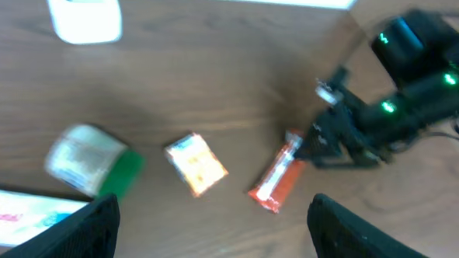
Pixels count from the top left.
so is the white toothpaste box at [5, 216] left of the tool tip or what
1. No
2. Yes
2. Yes
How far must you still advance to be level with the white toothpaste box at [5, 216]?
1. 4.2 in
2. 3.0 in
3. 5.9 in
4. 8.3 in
1. 4.2 in
